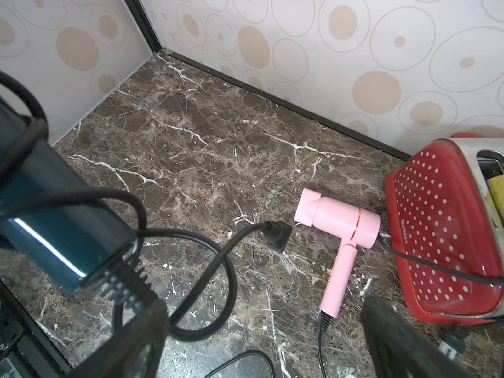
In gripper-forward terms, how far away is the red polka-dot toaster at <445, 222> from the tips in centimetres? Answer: 18.9
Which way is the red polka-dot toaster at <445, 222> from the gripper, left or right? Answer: right
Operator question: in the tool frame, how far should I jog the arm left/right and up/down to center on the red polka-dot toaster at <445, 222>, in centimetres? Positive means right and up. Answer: [25.6, -8.8]
